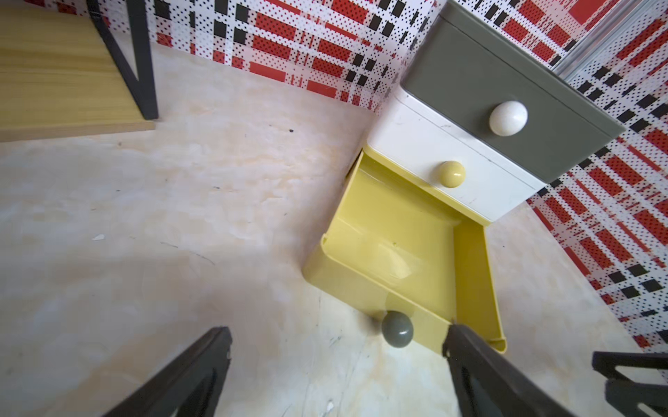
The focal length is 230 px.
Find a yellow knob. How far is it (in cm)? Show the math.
Position in the image: (451, 172)
Opposite edges: (452, 161), (452, 187)
Size in the image = 187 - 161 = 26 px
Actual size ≈ 2.8 cm
Distance = focal length × actual size / size in the image = 230 × 2.8 / 26 = 24.8 cm
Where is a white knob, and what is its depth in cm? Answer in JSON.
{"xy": [509, 116], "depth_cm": 20.9}
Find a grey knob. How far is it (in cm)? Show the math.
Position in the image: (395, 326)
Opposite edges: (381, 329), (413, 329)
Size in the image = 413 - 381 = 32 px
Actual size ≈ 2.8 cm
Distance = focal length × actual size / size in the image = 230 × 2.8 / 32 = 20.1 cm
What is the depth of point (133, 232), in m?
0.20
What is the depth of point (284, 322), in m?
0.21
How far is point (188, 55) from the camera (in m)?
0.37
